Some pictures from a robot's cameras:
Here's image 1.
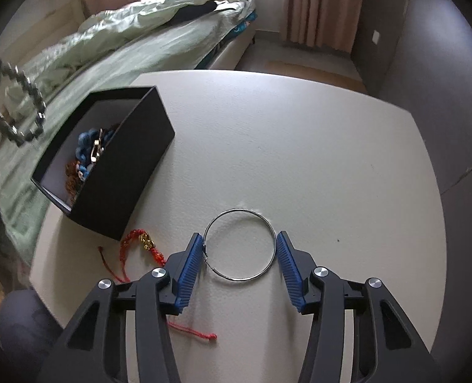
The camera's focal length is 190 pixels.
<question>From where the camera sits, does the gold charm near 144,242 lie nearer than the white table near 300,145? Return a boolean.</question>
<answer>true</answer>
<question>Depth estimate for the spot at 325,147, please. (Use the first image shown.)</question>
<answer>Looks like 6 inches.</answer>
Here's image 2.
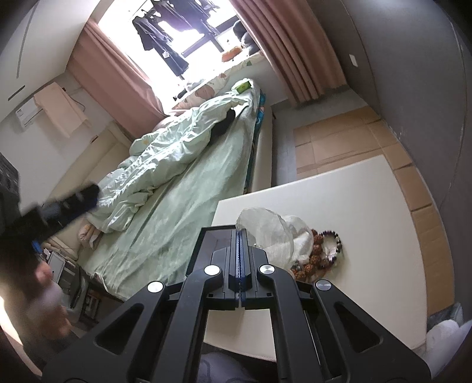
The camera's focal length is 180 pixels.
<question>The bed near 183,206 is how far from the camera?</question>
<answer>Roughly 24 inches from the viewpoint.</answer>
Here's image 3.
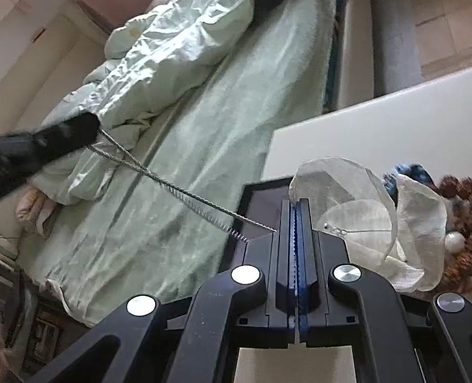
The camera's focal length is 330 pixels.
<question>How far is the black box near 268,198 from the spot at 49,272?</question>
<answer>Straight line: 39 inches.</answer>
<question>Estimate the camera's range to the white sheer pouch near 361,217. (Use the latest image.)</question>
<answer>Estimated at 6 inches.</answer>
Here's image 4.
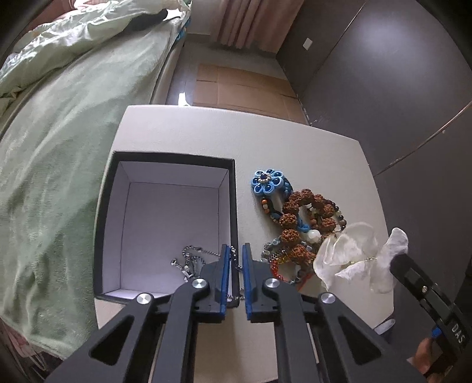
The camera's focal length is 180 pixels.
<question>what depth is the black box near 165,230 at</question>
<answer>7 inches, roughly.</answer>
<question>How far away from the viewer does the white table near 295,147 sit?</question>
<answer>It's about 10 inches away.</answer>
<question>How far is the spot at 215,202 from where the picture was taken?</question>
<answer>I'd say 7 inches.</answer>
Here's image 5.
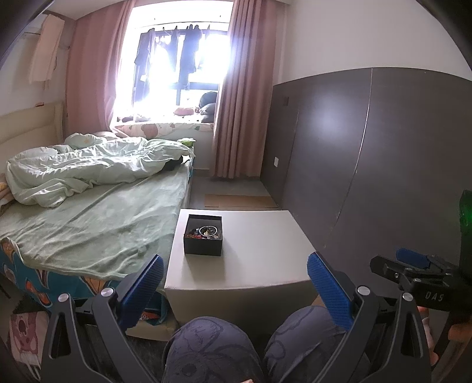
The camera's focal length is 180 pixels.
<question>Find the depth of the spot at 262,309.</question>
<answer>Close to 18 inches.</answer>
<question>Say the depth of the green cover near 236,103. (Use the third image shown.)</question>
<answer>Somewhere near 24 inches.</answer>
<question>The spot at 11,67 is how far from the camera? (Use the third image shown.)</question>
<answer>It's 74 inches away.</answer>
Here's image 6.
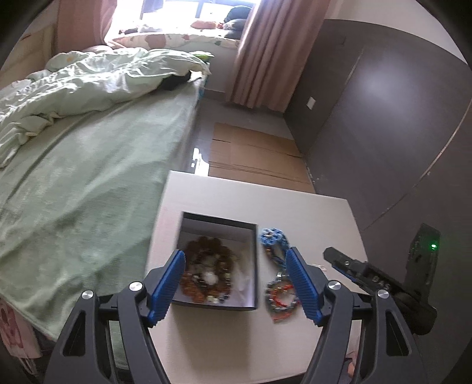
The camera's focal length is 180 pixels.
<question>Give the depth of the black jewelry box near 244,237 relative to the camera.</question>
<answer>10 inches from the camera.</answer>
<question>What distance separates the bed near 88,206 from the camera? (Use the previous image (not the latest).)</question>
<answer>The depth is 23 inches.</answer>
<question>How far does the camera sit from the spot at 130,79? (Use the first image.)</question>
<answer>I'd estimate 10 inches.</answer>
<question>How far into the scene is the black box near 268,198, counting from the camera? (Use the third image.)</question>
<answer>I'd say 14 inches.</answer>
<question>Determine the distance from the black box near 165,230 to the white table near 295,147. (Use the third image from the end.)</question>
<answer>Roughly 8 inches in a straight line.</answer>
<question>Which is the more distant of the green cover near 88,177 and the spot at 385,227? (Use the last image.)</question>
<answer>My answer is the spot at 385,227.</answer>
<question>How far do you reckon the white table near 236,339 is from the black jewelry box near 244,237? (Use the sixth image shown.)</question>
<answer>~6 inches</answer>
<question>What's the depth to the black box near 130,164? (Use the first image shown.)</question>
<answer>Approximately 5 inches.</answer>
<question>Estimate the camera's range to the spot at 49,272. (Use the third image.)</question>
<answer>I'd say 40 inches.</answer>
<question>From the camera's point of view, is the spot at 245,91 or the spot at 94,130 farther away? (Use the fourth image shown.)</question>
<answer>That would be the spot at 245,91.</answer>
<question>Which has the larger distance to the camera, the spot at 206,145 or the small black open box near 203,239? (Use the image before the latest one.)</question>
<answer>It's the spot at 206,145.</answer>
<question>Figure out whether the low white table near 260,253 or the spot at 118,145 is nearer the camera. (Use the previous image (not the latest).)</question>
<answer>Closer: the low white table near 260,253</answer>
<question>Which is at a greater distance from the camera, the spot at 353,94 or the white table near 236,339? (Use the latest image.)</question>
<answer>The spot at 353,94 is further away.</answer>
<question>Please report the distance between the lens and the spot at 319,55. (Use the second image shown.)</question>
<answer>It's 43 inches away.</answer>
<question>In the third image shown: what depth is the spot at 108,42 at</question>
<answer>The spot at 108,42 sits about 62 inches away.</answer>
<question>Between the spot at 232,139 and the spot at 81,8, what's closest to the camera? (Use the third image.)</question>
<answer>The spot at 232,139 is in front.</answer>
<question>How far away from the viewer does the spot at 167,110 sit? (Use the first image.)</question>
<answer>That's 8 inches.</answer>
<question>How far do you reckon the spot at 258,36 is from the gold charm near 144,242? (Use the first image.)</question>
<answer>69 inches</answer>
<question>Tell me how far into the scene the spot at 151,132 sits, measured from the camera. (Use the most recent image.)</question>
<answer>The depth is 16 inches.</answer>
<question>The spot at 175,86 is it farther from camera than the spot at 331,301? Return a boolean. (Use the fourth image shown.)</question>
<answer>true</answer>
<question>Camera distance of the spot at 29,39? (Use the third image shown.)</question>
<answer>About 77 inches from the camera.</answer>
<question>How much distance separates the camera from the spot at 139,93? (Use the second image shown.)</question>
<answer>The camera is 62 inches from the spot at 139,93.</answer>
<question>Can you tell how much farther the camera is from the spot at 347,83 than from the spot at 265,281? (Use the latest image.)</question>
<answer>Just about 20 inches.</answer>
